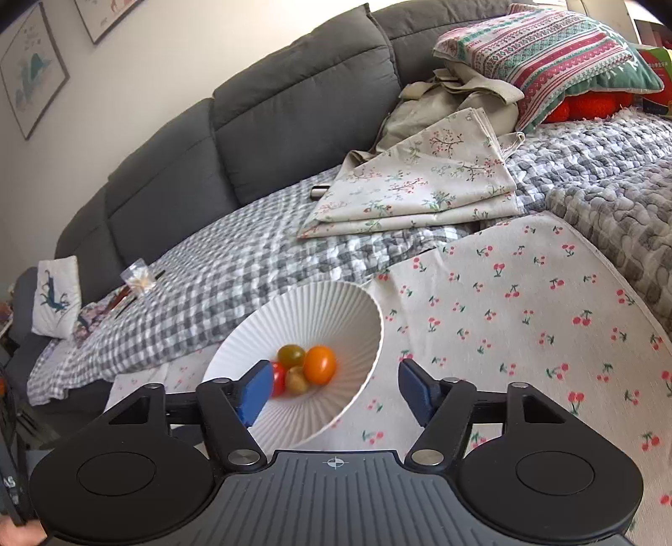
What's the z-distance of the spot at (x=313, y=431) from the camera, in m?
0.218 metres

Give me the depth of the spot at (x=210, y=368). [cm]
34.3 centimetres

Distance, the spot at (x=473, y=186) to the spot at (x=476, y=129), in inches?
5.0 inches

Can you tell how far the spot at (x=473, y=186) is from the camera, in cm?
35.9 centimetres

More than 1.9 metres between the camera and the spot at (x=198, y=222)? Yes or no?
no

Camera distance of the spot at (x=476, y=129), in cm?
40.0 centimetres

